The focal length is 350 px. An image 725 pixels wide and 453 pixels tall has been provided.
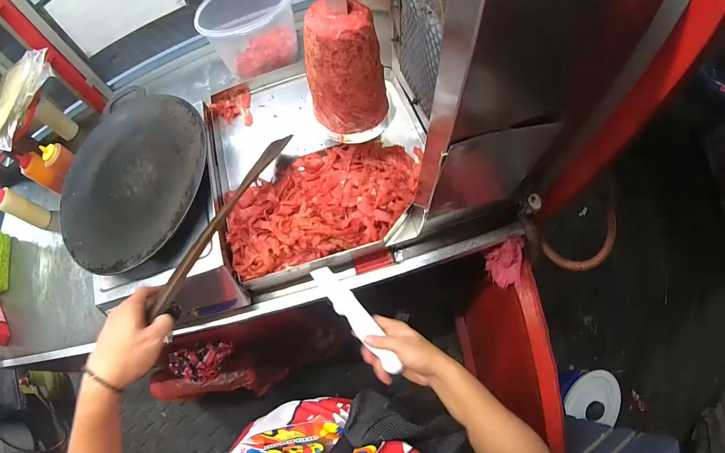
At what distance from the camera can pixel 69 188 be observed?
494 mm

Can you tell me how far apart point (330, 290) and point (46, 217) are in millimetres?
845

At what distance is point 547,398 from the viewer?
52.0cm

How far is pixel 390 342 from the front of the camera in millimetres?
465

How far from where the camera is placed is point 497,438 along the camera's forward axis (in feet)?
1.255

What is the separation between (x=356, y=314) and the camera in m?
0.516

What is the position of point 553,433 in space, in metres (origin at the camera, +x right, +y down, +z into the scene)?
(0.367, 0.373, 0.490)

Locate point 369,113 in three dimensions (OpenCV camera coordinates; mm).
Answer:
(11, -154, 463)

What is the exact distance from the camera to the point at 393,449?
0.350 m

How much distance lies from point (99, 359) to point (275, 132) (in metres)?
0.497

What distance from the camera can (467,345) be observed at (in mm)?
1132

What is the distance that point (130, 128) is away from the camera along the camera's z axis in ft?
1.727

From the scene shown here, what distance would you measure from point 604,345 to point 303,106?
1924 mm

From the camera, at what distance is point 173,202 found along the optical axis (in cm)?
46.7

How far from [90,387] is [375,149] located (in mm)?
531

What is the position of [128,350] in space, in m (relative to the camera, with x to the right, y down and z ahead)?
(-0.235, 0.127, 0.280)
